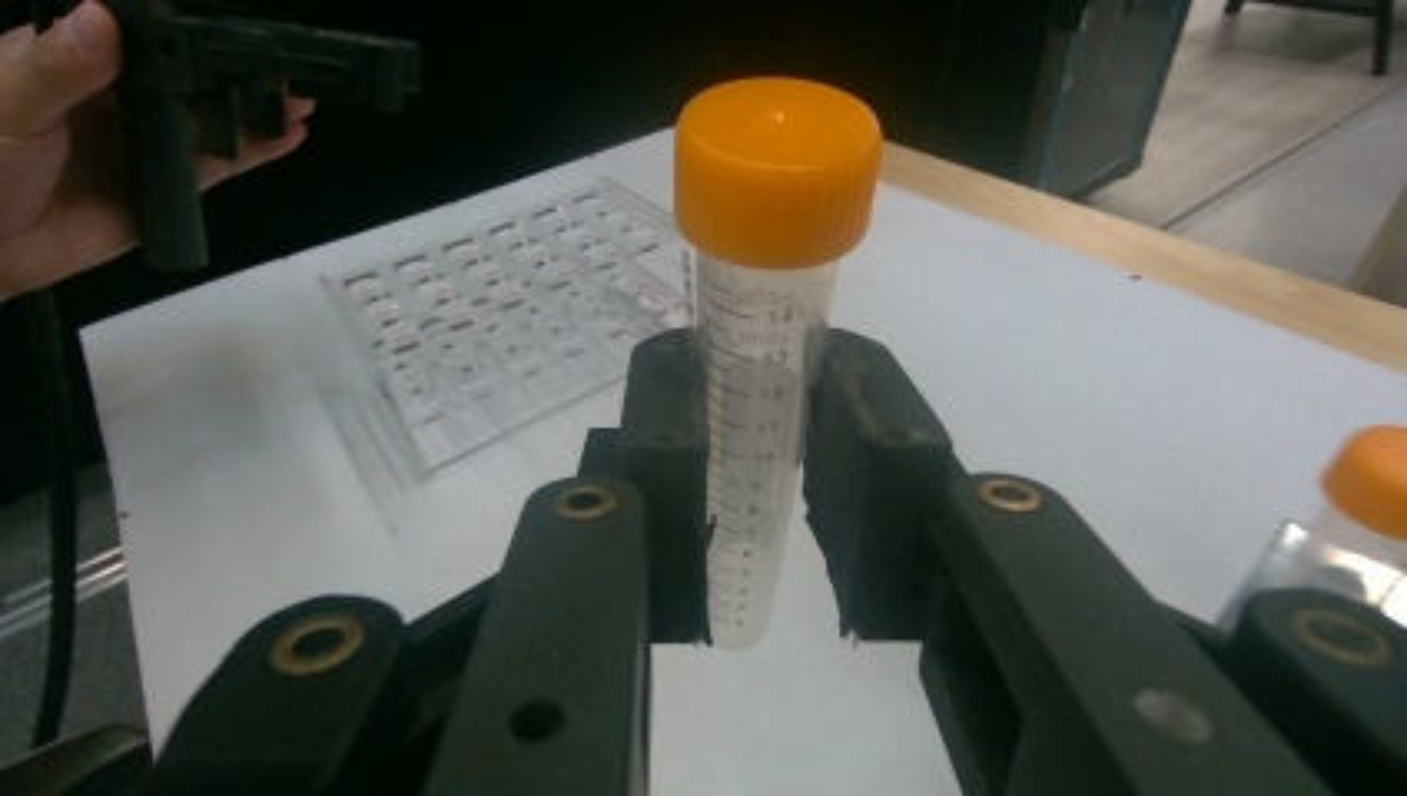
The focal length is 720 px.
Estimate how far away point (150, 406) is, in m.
0.381
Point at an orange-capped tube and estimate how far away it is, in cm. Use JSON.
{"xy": [788, 227], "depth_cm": 7.1}
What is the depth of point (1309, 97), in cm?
247.6
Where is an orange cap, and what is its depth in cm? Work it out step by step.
Position in the image: (1365, 475)
Edges: (1365, 429), (1365, 525)
Size in the image = 525 - 429 = 96 px
Physical size ≈ 1.8 cm
Depth = focal length · physical size / size in the image = 720 · 1.8 / 96 = 13.5 cm
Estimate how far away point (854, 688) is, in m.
0.237
